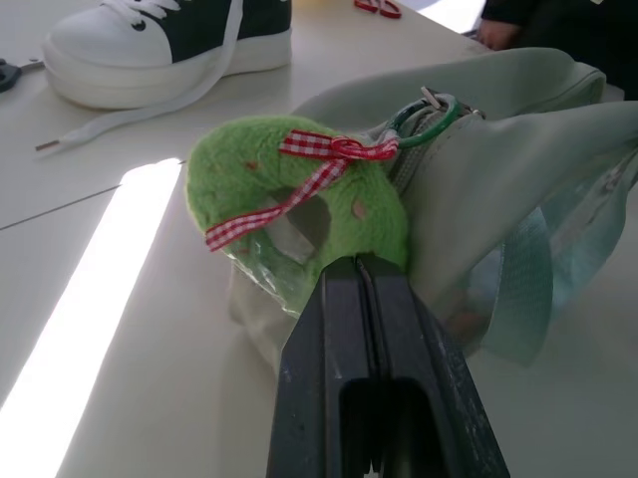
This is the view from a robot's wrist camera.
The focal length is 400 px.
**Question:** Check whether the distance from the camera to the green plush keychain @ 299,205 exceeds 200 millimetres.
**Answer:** No

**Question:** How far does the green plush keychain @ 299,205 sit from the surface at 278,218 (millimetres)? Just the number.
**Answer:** 10

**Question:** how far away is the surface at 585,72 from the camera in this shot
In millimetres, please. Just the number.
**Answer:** 212

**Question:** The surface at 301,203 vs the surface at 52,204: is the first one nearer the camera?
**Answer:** Yes

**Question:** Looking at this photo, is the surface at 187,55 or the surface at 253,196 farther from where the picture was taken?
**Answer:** surface at 187,55

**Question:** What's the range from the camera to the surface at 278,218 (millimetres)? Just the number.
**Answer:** 121

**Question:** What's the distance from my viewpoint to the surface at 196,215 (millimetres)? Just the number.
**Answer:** 121

